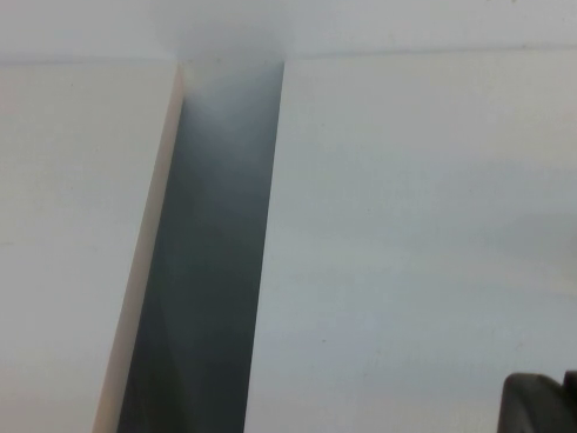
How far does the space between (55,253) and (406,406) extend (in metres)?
0.238

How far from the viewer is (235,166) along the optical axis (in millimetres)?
667

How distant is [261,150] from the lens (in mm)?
656

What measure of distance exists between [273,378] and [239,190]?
358 millimetres

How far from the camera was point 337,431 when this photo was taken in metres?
0.314

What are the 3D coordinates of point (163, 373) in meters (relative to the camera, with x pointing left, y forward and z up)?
(0.130, 0.733, -0.164)

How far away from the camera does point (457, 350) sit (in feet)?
1.135

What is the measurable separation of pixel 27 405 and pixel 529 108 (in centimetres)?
39.1

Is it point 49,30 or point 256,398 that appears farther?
point 49,30

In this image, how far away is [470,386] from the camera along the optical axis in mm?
327

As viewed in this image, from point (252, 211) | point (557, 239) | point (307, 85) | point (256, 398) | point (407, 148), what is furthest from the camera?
point (252, 211)

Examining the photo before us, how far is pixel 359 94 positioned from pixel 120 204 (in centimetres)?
20.9

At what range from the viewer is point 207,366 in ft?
2.572

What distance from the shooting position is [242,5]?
1.904 ft

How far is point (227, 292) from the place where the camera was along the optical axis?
29.70 inches

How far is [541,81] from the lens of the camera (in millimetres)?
555

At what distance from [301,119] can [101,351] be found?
0.821 feet

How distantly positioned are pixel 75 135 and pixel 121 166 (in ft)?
0.210

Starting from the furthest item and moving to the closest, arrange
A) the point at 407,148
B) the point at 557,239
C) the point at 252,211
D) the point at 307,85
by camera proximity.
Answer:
1. the point at 252,211
2. the point at 307,85
3. the point at 407,148
4. the point at 557,239

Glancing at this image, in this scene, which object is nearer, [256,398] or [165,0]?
[256,398]

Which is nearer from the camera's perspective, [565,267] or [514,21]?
[565,267]

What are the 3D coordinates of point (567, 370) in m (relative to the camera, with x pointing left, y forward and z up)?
(-0.129, 0.330, -0.071)

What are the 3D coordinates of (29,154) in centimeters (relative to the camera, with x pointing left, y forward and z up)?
(19.4, 53.4, 4.6)
